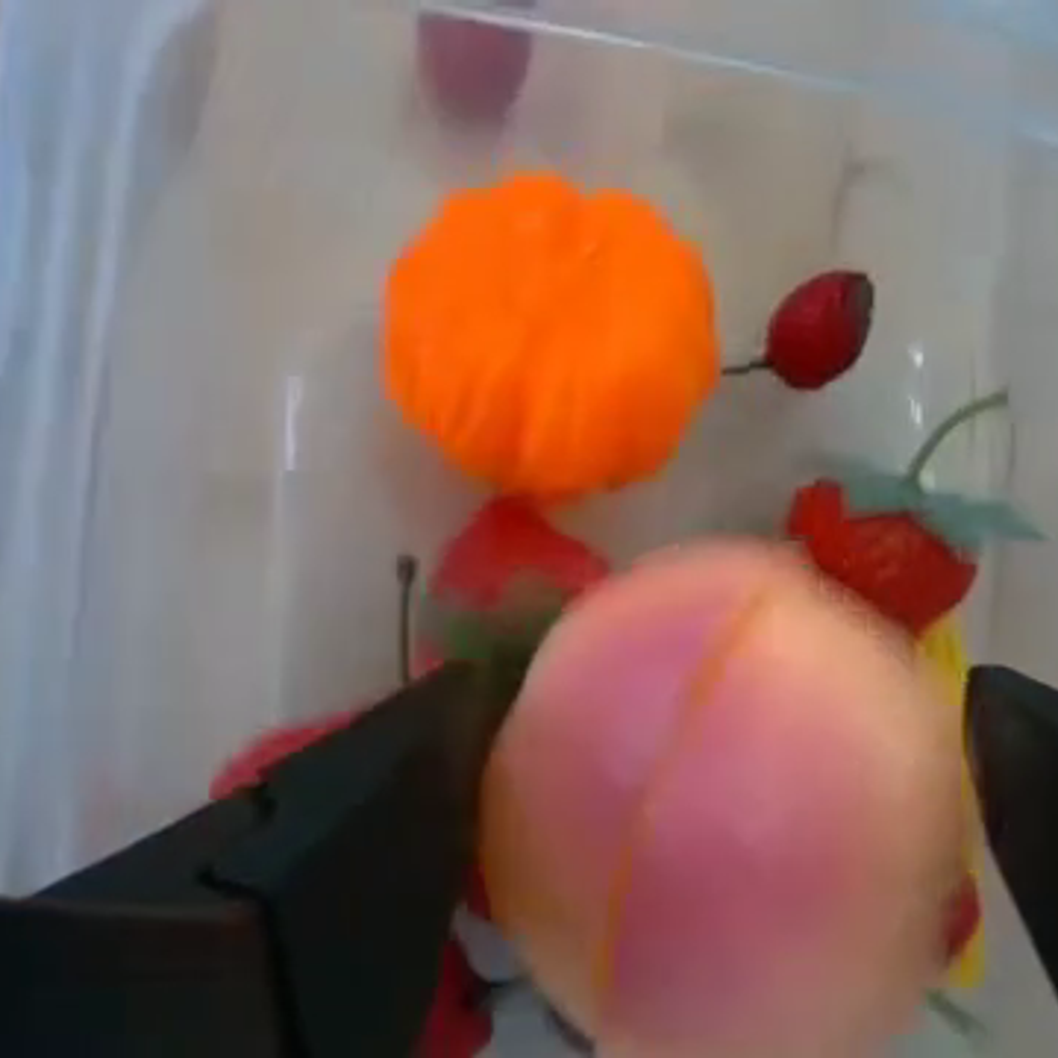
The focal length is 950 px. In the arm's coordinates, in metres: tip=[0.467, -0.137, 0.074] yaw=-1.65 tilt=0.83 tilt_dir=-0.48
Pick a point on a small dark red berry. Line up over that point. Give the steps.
Small dark red berry: pixel (824, 327)
Spot straight below the gripper: (727, 705)
Gap right in the picture ≈ 0.037 m
Gap up in the picture ≈ 0.079 m
Picture right, in the arm's axes = (cos(yaw), sin(yaw)) = (cos(-1.65), sin(-1.65)) = (-0.079, -0.997)
Picture up, in the arm's axes = (-sin(yaw), cos(yaw)) = (0.997, -0.079)
Move = gap right · picture right + gap up · picture up = 0.037 · (-0.079, -0.997) + 0.079 · (0.997, -0.079) = (0.076, -0.043) m
New position = tip + move = (0.467, -0.137) + (0.076, -0.043) = (0.543, -0.180) m
Distance to move = √(0.076² + (-0.043)²) = 0.087 m
Lined up before moving (within 0.02 m)? 0.087 ≥ 0.02, so no
